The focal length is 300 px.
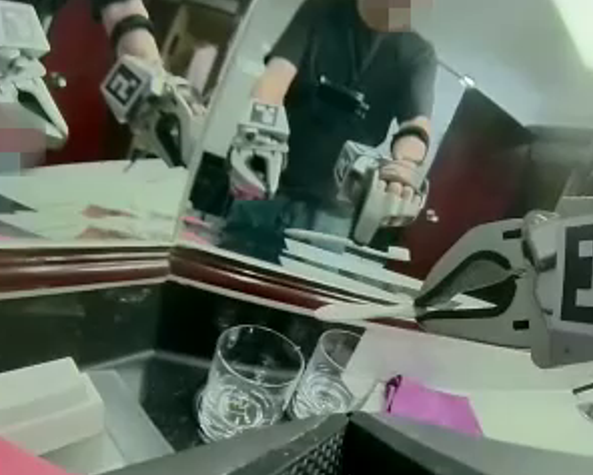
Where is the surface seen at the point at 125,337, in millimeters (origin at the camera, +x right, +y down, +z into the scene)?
(-176, 98, 284)

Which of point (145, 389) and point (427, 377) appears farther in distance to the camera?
point (427, 377)

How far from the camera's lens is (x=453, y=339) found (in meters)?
0.389

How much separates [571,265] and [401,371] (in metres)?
0.326

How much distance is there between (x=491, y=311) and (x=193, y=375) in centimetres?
29.8

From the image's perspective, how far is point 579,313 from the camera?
108 mm

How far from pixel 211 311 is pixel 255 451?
0.253m

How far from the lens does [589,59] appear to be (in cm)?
67.0

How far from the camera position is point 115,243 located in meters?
0.246

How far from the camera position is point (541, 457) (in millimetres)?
50

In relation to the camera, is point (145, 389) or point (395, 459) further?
point (145, 389)

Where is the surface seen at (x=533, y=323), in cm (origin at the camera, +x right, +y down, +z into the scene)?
(15.1, 5.5, 15.3)

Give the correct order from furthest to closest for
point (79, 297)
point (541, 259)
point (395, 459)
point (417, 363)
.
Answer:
1. point (417, 363)
2. point (79, 297)
3. point (541, 259)
4. point (395, 459)

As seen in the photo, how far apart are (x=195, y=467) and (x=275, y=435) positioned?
30 mm

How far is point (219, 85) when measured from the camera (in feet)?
0.830

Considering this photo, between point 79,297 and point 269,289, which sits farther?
point 269,289

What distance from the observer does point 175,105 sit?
0.242m

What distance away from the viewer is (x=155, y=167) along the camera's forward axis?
25.1cm

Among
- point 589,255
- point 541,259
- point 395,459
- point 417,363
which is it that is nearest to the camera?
point 395,459

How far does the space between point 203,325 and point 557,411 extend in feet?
2.352

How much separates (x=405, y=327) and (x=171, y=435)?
0.961 ft

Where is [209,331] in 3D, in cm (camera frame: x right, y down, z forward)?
(-9.7, 10.2, 32.2)

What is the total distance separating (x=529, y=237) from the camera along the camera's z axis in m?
0.147
